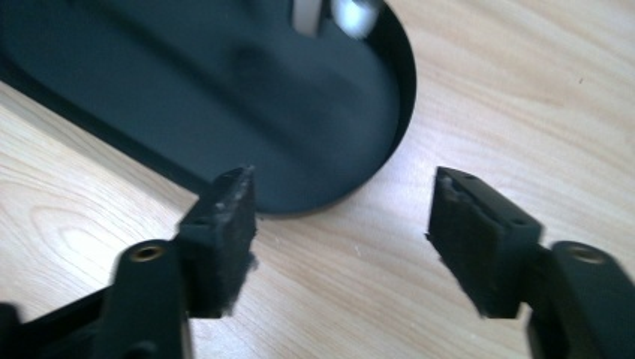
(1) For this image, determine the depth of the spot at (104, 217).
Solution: Depth: 7.3 inches.
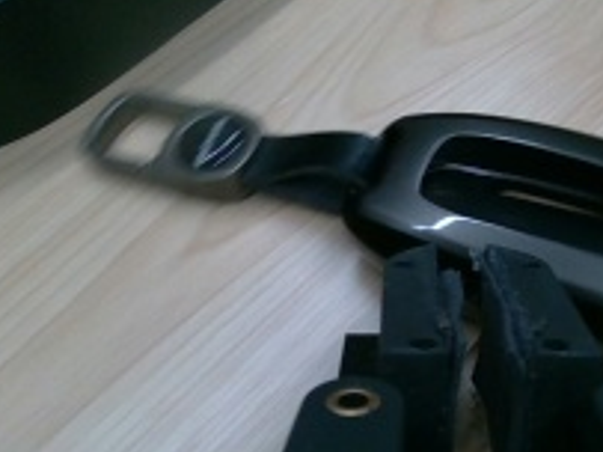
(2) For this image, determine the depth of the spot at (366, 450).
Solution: Depth: 2.4 inches.
